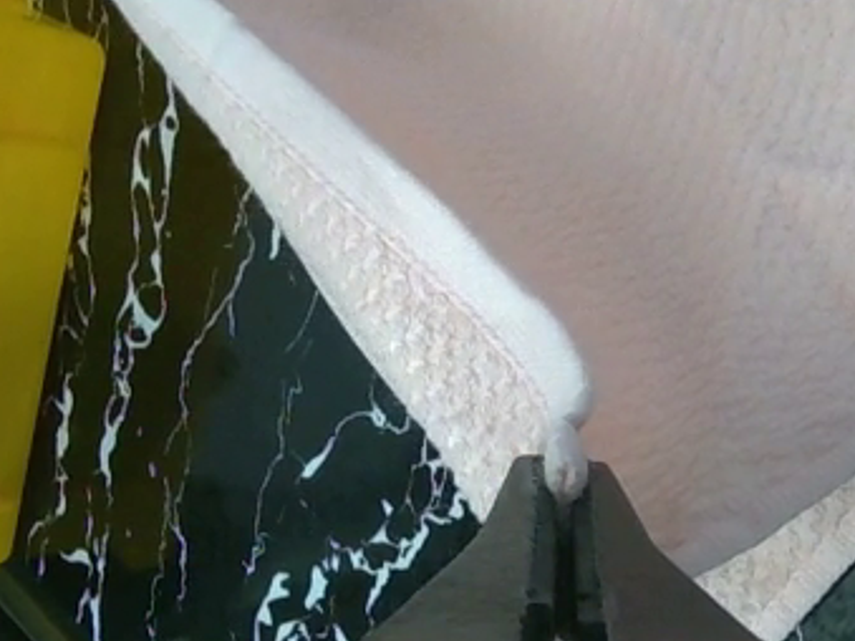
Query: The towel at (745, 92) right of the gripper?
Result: Yep
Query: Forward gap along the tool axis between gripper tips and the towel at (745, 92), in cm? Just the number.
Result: 9.0
